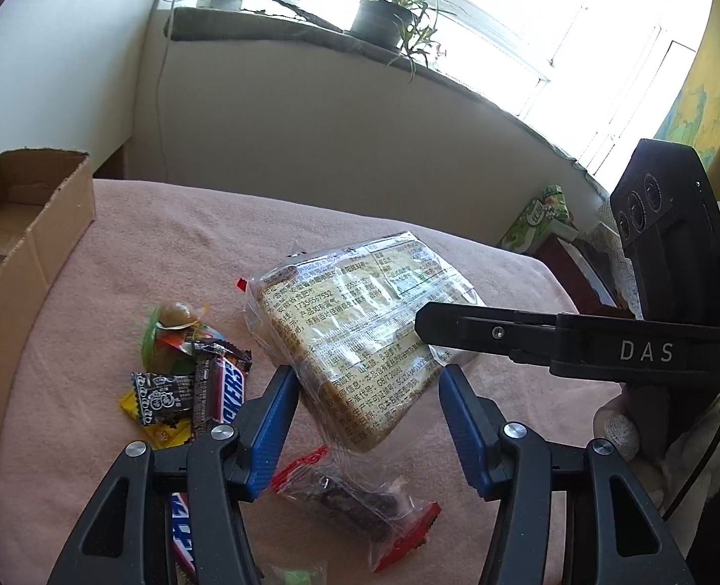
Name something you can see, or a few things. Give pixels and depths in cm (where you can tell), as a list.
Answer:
- pink cloth [174,238]: 22.6 cm
- open cardboard box [26,238]
- wrapped brownie [361,505]: 12.8 cm
- small green candy [297,580]

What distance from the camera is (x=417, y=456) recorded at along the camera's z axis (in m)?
0.182

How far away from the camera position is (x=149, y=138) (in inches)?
20.69

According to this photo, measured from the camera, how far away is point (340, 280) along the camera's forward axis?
0.460 ft

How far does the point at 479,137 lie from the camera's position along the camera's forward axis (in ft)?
2.271

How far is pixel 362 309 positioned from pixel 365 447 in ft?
0.189

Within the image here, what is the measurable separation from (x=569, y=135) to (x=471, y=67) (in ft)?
2.735

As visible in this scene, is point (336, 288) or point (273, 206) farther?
point (273, 206)

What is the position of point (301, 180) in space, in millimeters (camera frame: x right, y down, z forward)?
(-140, -263, 698)

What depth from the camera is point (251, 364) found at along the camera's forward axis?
0.184 m

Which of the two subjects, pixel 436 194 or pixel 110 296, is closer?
pixel 110 296

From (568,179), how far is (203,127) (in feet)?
3.514

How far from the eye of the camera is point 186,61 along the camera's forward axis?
0.432 metres

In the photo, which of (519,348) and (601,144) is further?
(601,144)

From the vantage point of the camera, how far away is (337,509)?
0.420 feet

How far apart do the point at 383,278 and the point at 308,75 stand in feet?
1.924

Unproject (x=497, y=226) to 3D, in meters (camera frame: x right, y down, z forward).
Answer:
(0.451, -0.218, 0.943)

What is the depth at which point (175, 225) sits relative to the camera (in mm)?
235
